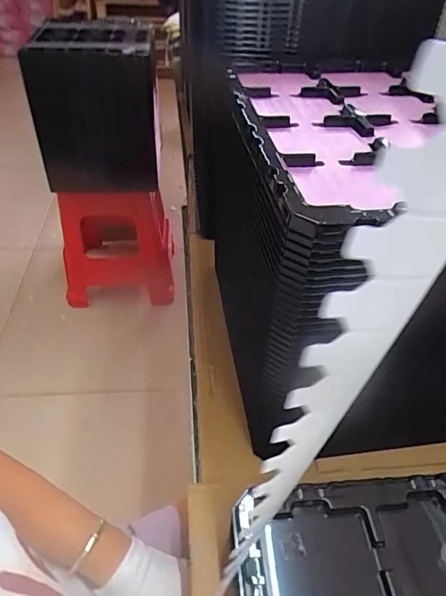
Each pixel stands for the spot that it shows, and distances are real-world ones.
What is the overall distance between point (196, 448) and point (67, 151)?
1.040m

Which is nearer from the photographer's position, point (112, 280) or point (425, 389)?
point (425, 389)

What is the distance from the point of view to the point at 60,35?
1.159m

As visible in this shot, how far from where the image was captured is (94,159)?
131.5 cm

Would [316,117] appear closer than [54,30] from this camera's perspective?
Yes

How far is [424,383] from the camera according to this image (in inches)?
17.85

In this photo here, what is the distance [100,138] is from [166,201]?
35.12 inches

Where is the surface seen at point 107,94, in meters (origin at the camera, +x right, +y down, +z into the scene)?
(-0.311, -0.547, 1.209)

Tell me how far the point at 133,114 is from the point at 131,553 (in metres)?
1.127

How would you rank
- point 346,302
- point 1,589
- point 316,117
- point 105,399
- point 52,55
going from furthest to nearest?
1. point 105,399
2. point 52,55
3. point 316,117
4. point 1,589
5. point 346,302

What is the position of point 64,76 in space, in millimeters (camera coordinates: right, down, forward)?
(-412, -577, 1168)

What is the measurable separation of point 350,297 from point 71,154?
1315 millimetres

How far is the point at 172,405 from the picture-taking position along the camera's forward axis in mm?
1403

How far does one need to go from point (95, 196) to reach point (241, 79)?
932mm

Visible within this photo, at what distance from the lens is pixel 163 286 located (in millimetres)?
1659

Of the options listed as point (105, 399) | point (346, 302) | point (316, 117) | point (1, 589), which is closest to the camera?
point (346, 302)

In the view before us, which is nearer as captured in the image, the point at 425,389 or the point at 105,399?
the point at 425,389

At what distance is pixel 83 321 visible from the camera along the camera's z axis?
165.0 cm

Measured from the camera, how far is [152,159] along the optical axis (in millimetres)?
1390

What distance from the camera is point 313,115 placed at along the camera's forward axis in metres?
0.451

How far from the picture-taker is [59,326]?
1.668 meters

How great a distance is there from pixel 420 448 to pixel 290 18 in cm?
57.2

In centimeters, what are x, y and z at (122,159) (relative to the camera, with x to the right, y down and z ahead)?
(-30.1, -41.5, 134.4)
